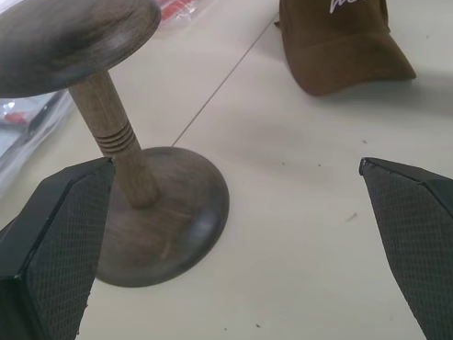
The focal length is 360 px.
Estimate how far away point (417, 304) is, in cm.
7.6
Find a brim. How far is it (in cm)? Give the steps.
Position in the image: (325, 68)
Endpoints: (291, 71), (404, 55)
Span in the image = sqrt((404 - 291)**2 + (71 - 55)**2) = 114 px
True span ~ 12.5 cm
Distance = focal length * true span / span in the image = 360 * 12.5 / 114 = 39.5 cm
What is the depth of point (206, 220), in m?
0.315
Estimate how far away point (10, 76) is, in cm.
17.6
